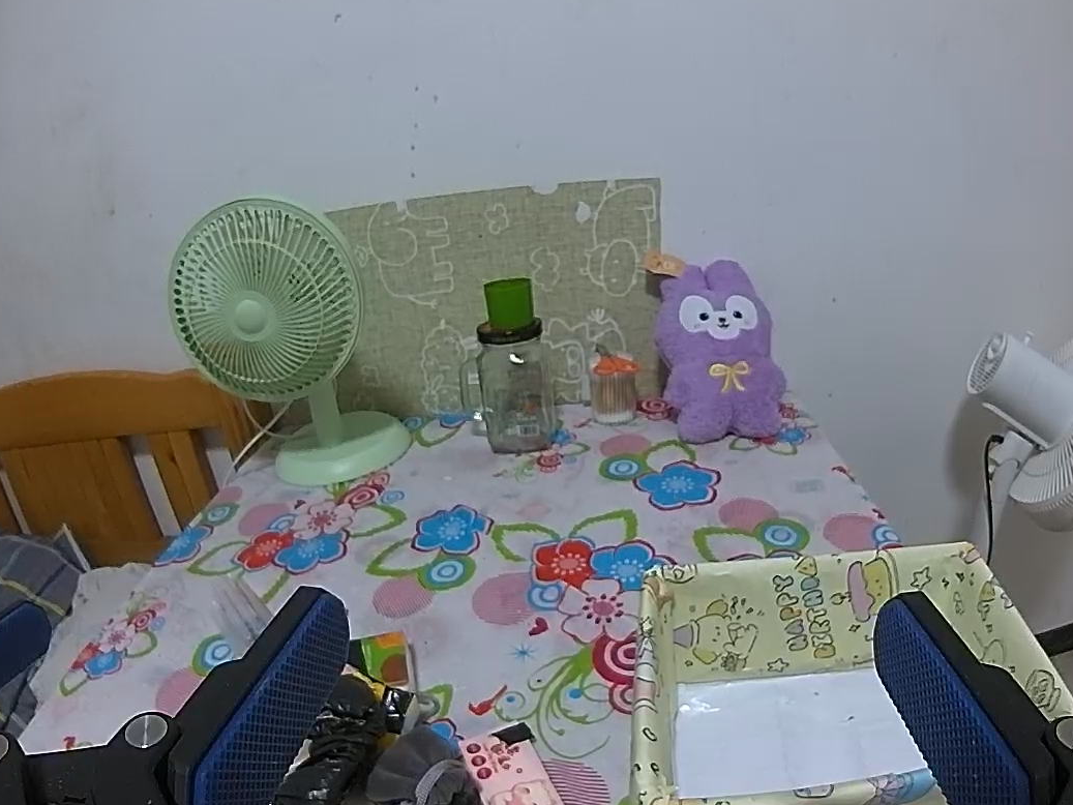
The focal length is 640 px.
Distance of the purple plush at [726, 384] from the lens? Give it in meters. Maybe 0.680 meters.
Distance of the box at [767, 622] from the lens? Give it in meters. Maybe 0.338 meters.
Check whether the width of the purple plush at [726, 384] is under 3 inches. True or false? false
